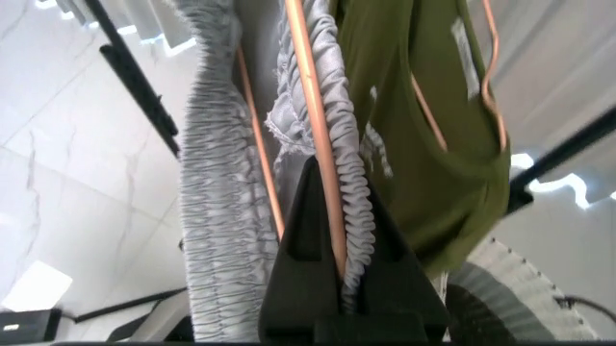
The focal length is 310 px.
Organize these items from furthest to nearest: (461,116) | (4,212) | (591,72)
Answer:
(4,212) > (591,72) > (461,116)

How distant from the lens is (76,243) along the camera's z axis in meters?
1.144

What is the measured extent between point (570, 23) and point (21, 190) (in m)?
1.974

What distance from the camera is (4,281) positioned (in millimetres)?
1066

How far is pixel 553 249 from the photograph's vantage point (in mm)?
1208

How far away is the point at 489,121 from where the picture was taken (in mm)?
224

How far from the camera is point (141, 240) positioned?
116.6cm

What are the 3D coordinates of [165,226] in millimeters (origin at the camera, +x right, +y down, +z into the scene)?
(-550, 216, 1194)

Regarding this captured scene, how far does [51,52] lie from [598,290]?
2.655 metres

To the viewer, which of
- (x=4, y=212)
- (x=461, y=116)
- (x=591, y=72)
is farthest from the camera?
(x=4, y=212)

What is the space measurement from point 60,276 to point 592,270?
6.464ft

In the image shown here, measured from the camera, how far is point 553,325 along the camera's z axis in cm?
74.0

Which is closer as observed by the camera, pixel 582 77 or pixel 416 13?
pixel 416 13

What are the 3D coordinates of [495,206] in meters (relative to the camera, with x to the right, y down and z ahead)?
(0.143, 0.027, 0.235)

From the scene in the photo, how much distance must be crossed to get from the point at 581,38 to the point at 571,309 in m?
0.733

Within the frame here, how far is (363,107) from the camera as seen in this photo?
0.483 m

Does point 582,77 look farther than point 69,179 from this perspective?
No

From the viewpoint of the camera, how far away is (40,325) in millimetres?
984

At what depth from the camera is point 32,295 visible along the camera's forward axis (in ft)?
3.446

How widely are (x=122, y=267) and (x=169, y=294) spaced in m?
0.209

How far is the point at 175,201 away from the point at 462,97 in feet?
3.951

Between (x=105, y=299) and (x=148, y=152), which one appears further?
(x=148, y=152)

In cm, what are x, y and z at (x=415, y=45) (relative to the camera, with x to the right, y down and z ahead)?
(11.0, -12.8, 31.8)
